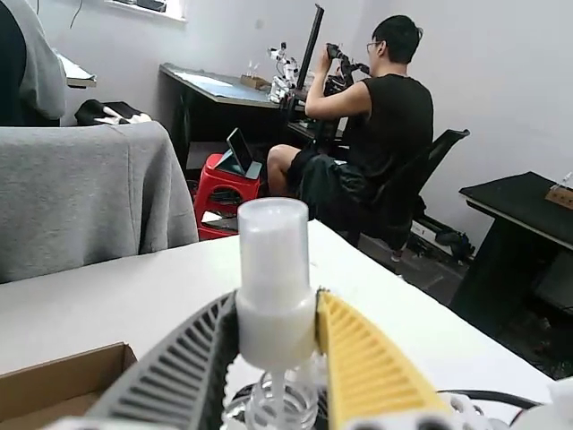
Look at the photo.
[INFO] the bottle at x=278, y=408 camera depth: 0.13 m
[INFO] the spot at x=530, y=123/the box at x=55, y=384 farther from lens: The spot at x=530, y=123
[INFO] camera-to-spot at x=480, y=58 distance: 2.35 m
